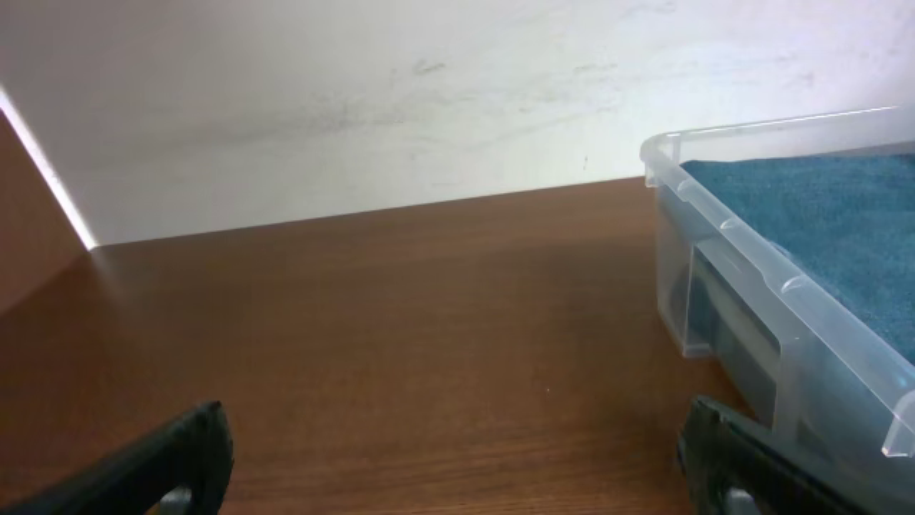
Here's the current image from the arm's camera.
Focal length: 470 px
The blue cloth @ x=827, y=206: how far in front of the fingers, along the direction the hand points, in cm? Digits only.
Answer:
20.2
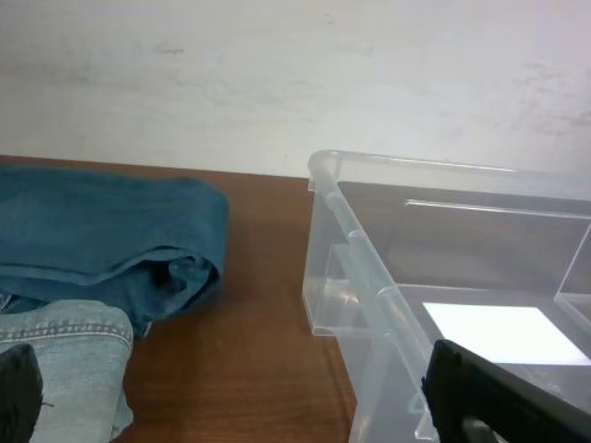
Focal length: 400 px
The container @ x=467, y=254: how far in front of the fingers, along the direction the hand points, in cm? Digits only.
Answer:
27.1
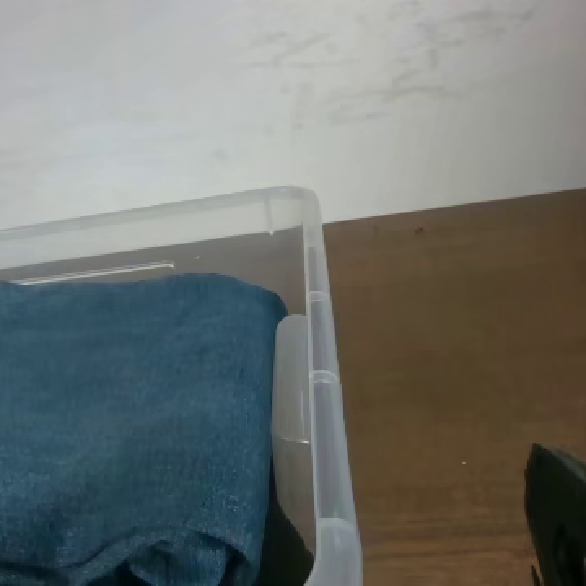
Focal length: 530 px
The blue cloth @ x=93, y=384: how far in front of the fingers, along the direction the hand points, in cm? Digits only.
Answer:
13.6
